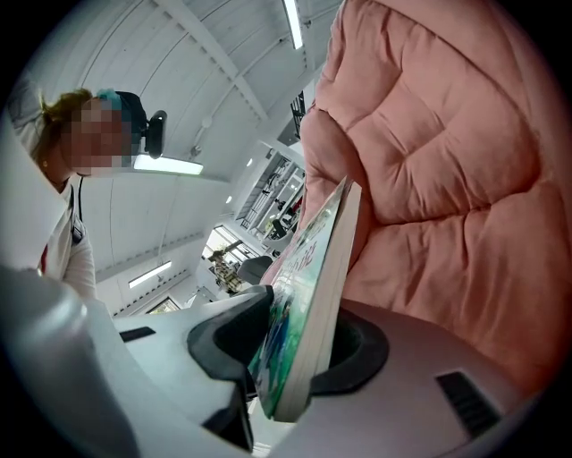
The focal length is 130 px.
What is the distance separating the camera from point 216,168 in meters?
2.722

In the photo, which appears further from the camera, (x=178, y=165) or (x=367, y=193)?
(x=178, y=165)

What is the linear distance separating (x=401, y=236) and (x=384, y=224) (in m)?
0.074

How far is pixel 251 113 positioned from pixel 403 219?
3427 millimetres

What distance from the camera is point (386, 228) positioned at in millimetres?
274

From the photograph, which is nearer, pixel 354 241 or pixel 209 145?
pixel 354 241

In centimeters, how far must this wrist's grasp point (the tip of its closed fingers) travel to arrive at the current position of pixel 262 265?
121.4

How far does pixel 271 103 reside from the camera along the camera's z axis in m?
2.574

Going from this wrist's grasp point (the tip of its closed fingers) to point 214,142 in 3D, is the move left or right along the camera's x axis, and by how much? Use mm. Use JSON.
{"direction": "left", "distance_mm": 1412}

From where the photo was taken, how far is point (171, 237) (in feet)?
8.615

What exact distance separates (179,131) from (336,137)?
237.1 cm

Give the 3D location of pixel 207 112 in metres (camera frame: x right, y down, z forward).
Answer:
(-1.288, -1.855, 1.591)

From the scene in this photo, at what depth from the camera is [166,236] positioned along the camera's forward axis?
246.9 cm

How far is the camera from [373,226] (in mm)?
311

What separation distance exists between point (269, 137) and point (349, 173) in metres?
3.253

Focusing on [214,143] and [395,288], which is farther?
[214,143]

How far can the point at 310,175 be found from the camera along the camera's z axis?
41.3cm

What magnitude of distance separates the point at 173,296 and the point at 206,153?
4160mm

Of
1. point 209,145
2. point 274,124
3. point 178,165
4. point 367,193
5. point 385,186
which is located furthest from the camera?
point 274,124

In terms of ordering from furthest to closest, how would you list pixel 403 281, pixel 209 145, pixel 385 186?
pixel 209 145 > pixel 385 186 > pixel 403 281

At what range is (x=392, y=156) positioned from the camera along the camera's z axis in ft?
0.776

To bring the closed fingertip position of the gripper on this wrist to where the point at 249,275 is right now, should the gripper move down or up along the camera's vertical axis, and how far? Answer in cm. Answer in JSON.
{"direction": "down", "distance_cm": 44.3}

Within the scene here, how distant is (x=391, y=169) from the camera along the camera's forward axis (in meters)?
0.245

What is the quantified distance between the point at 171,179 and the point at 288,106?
3.069m

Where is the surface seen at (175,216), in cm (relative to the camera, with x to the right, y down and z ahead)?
(-241.8, -22.6, 242.2)

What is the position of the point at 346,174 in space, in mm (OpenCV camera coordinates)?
(163, -146, 345)

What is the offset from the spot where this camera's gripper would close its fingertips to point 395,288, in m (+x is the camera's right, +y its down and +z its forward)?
(0.190, 0.051, 0.076)
